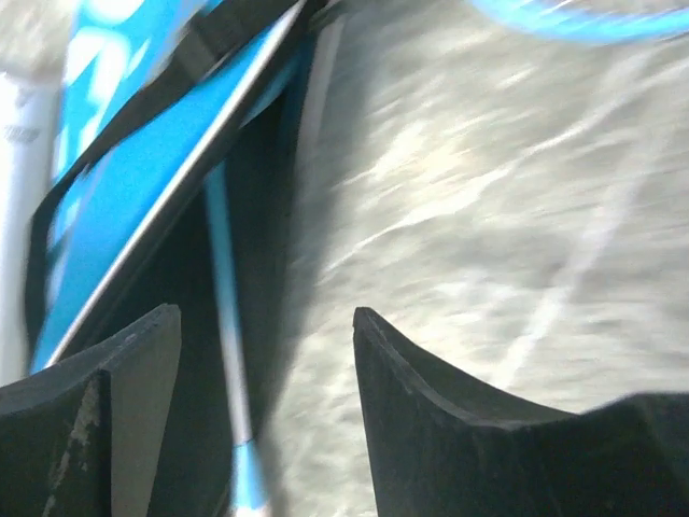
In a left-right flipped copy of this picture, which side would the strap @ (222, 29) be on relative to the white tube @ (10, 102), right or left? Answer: Left.
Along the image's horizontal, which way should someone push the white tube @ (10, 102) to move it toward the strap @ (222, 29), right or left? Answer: Right.
